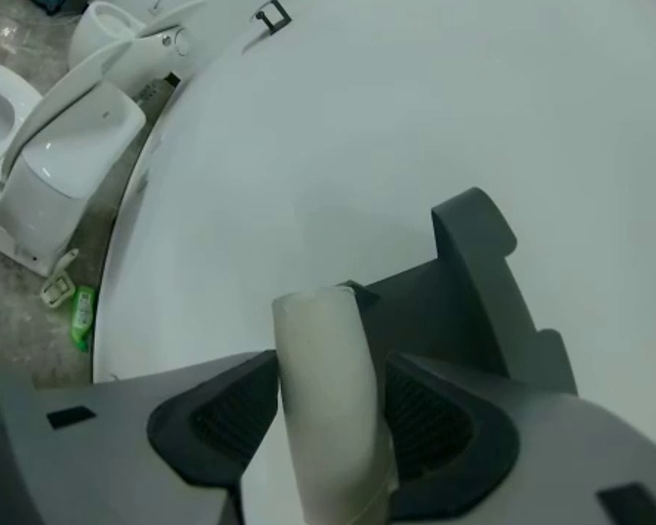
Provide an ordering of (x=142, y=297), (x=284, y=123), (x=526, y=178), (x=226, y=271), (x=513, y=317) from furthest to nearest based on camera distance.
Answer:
1. (x=142, y=297)
2. (x=284, y=123)
3. (x=226, y=271)
4. (x=526, y=178)
5. (x=513, y=317)

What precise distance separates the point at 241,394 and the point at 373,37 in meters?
0.516

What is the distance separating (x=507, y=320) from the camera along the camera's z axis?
0.064 m

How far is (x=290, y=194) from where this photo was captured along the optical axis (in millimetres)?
257

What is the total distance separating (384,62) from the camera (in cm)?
25.2

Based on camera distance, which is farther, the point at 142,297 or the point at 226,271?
the point at 142,297

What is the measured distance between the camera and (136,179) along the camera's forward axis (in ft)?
2.450

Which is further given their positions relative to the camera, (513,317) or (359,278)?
(359,278)

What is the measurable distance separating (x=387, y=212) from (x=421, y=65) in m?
0.229

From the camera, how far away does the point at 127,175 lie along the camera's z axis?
86.9 cm

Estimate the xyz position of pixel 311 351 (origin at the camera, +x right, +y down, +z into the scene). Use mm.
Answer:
(-7, 37, 91)

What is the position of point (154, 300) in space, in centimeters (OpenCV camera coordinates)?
(-32.3, 7.8, 35.5)

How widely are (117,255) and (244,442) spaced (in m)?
0.845

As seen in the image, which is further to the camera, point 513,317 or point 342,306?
point 342,306

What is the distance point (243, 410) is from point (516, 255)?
0.190 meters

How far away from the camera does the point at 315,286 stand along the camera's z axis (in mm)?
207

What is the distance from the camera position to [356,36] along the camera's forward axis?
0.313 m

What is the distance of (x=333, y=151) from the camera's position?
0.802ft

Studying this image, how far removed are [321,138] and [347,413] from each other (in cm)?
28.5

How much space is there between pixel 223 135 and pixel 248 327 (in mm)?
414

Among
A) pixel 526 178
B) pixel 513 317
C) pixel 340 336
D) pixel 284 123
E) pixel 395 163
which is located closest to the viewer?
pixel 513 317

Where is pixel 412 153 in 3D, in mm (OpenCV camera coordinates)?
(84, -106, 196)

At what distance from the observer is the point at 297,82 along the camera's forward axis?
341 mm
